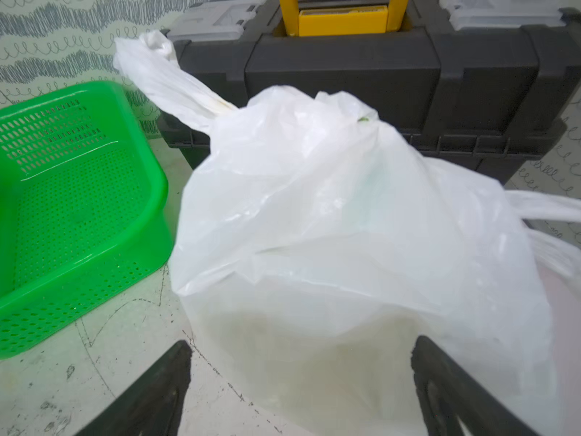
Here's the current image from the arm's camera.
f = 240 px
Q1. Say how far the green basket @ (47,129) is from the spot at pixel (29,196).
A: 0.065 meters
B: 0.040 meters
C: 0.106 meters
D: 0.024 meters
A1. C

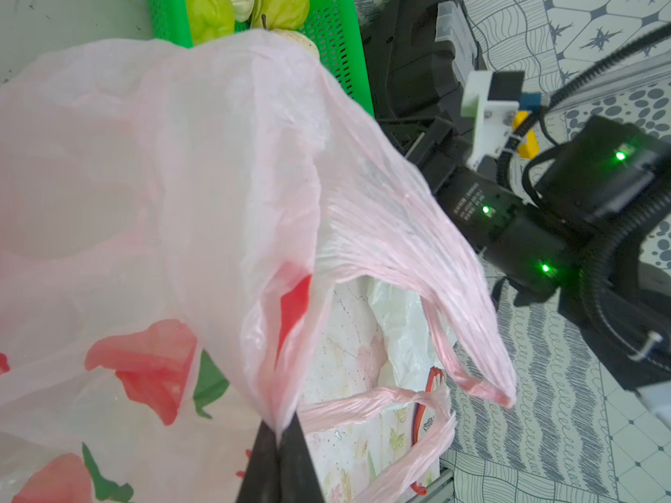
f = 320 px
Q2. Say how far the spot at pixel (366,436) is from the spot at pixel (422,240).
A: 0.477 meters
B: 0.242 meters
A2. A

